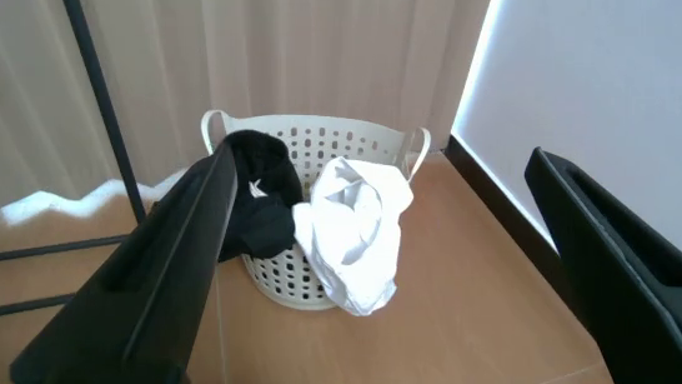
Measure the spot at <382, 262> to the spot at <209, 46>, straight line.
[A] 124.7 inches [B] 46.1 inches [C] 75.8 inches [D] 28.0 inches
[D] 28.0 inches
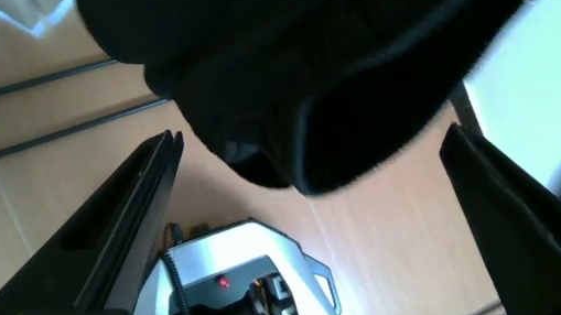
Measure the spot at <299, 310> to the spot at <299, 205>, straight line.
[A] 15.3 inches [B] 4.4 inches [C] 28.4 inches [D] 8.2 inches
[A] 15.3 inches
